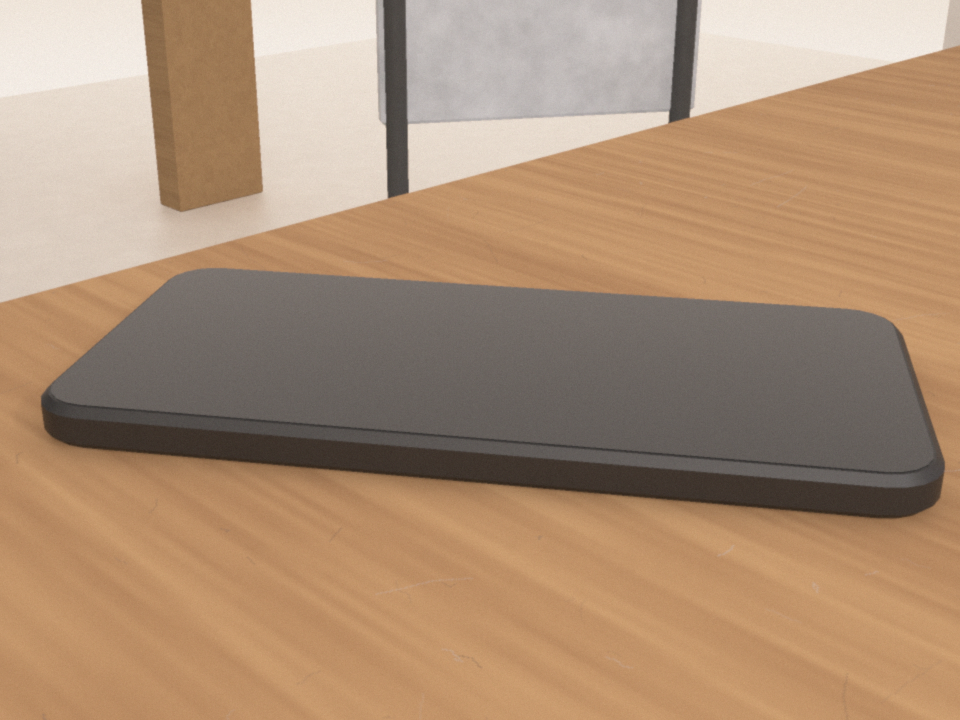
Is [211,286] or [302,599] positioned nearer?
[302,599]

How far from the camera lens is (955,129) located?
0.448 metres

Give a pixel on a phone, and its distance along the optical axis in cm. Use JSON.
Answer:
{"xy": [514, 390], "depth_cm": 23.2}

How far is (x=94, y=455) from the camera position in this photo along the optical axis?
0.741 feet

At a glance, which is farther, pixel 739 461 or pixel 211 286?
pixel 211 286

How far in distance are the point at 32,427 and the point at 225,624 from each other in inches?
2.98

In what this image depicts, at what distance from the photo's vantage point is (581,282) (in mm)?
307

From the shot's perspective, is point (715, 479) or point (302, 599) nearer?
point (302, 599)

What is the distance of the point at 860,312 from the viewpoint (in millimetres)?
267

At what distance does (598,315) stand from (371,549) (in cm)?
8.7

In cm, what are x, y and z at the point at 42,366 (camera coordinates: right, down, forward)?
(-8.8, 0.1, 26.0)

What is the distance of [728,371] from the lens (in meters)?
0.240

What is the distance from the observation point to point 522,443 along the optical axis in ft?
0.700

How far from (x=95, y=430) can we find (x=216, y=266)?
9.7cm

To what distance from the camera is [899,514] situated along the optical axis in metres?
0.206

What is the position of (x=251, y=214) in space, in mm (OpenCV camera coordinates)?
(-588, -375, 3344)

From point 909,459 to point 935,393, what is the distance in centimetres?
4.8

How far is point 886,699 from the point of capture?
0.545 ft
